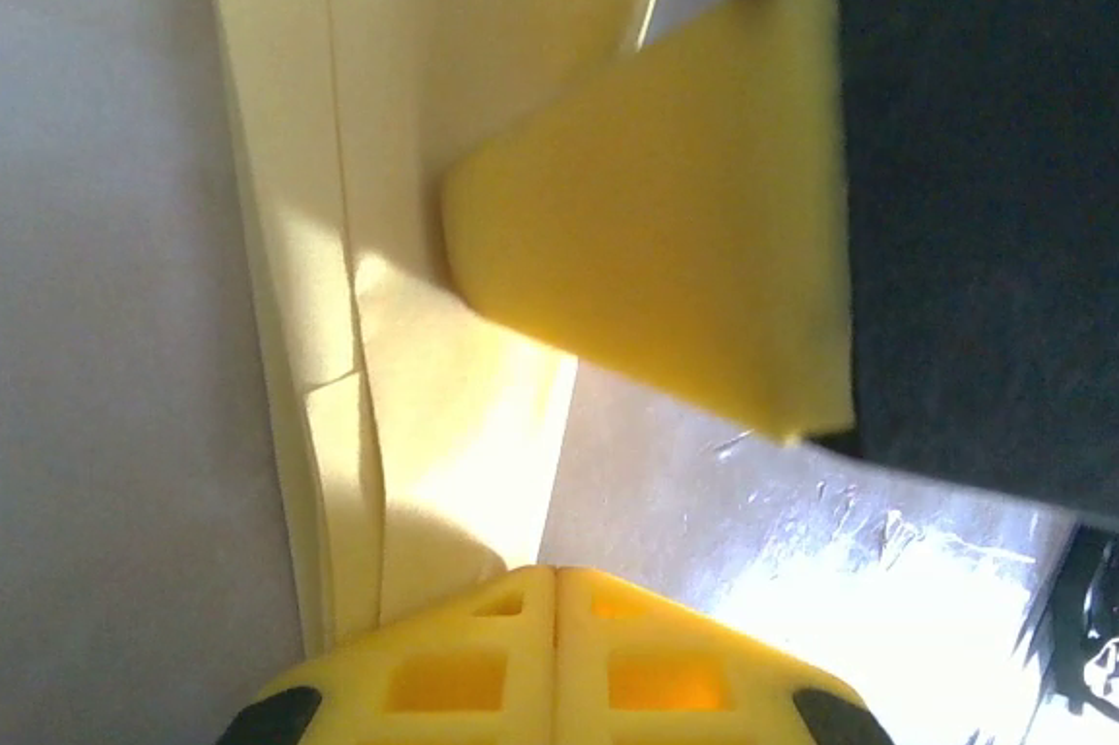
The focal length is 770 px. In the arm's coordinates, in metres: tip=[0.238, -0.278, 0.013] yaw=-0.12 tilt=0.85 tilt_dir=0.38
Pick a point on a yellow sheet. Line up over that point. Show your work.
Yellow sheet: at (412, 2)
Spot straight below the gripper: (531, 598)
Error right in the picture ~ -0.019 m
Error up in the picture ~ 0.068 m
Picture right, in the arm's axes = (cos(yaw), sin(yaw)) = (cos(-0.12), sin(-0.12)) = (0.993, -0.120)
Picture up, in the arm's axes = (-sin(yaw), cos(yaw)) = (0.120, 0.993)
Move = error right * picture right + error up * picture up = -0.019 * (0.993, -0.120) + 0.068 * (0.120, 0.993) = (-0.011, 0.070) m
Target = tip + move = (0.238, -0.278) + (-0.011, 0.070) = (0.227, -0.208) m
Distance to move = sqrt((-0.011)**2 + 0.070**2) = 0.071 m
Lined up before moving (within 0.02 m)? 0.071 >= 0.02, so no
